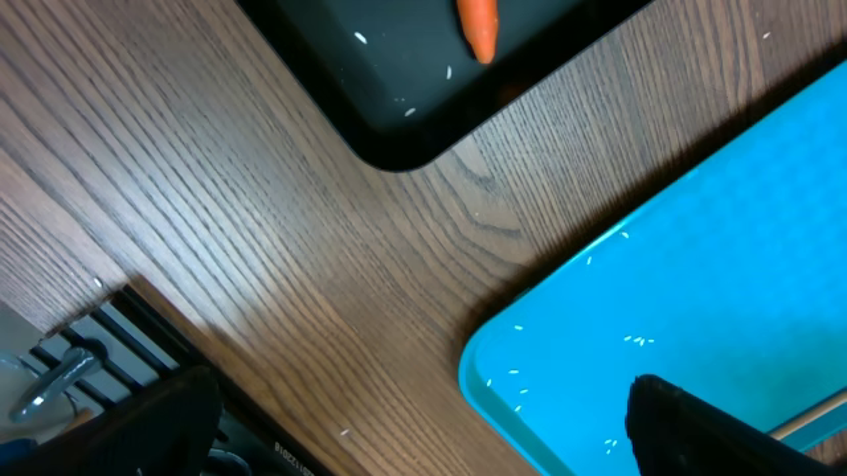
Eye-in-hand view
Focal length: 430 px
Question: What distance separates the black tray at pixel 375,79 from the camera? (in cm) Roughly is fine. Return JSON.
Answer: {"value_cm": 21}

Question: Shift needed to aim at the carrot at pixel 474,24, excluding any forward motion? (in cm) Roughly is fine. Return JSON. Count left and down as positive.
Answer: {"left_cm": -2, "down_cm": -7}

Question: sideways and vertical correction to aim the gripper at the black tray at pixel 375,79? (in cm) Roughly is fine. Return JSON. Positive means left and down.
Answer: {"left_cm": 2, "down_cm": -5}

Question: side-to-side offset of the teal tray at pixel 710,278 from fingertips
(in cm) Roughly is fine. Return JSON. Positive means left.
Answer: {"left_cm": -19}

